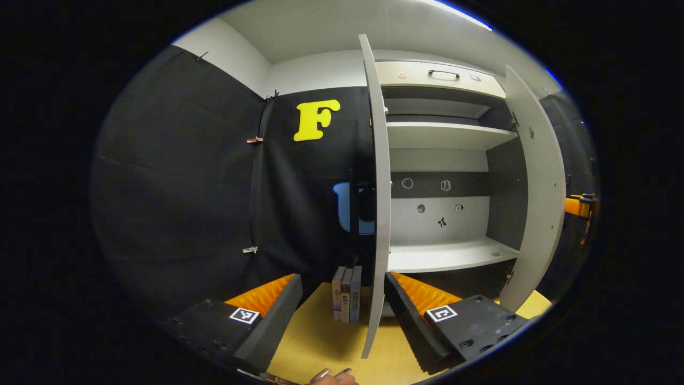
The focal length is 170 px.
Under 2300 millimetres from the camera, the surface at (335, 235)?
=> yes
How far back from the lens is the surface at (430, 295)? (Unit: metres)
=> Looks like 0.088 metres.
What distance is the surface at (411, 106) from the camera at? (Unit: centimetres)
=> It's about 56.2 centimetres away.
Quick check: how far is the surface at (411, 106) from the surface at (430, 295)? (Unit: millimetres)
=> It comes to 712 millimetres.
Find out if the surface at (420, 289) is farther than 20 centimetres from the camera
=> no
